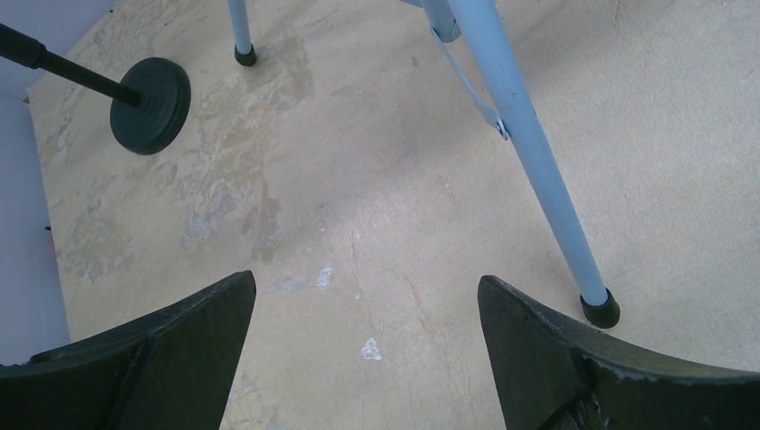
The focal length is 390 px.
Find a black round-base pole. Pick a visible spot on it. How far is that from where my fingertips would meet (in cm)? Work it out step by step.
Where the fingertips would meet: at (365, 280), depth ≈ 14.8 cm
Black round-base pole: at (602, 315), depth ≈ 22.8 cm
Forward = object depth - fingertip depth = 22.8 - 14.8 = 8.0 cm
Right of the fingertips ≈ 13.7 cm
Down from the fingertips ≈ 3.5 cm
Distance = sqrt(forward^2 + right^2 + down^2) = sqrt(8.0^2 + 13.7^2 + 3.5^2) = 16.2 cm
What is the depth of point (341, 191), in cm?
32.8
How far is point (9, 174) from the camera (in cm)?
49.1
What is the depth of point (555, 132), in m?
0.271
